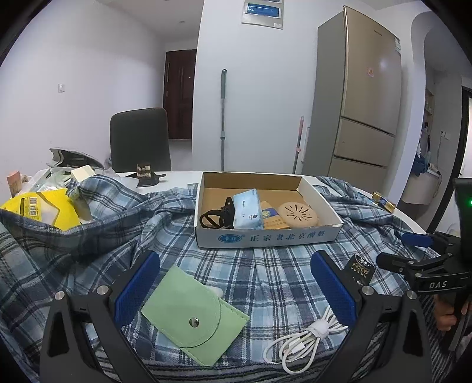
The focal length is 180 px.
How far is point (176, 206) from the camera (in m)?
0.308
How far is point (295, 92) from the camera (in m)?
1.196
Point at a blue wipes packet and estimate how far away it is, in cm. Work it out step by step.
Pixel: (248, 216)
Opposite edges: (235, 209), (260, 208)
Apparent size = sqrt((260 - 235)^2 + (209 - 208)^2) = 25 px
Physical size ≈ 3.9 cm
Distance = focal length * physical size / apparent size = 180 * 3.9 / 25 = 28.1 cm
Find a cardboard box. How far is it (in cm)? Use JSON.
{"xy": [277, 189], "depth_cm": 42.5}
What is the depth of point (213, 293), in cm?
15.6
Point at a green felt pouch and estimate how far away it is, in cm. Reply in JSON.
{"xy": [179, 299], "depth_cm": 14.8}
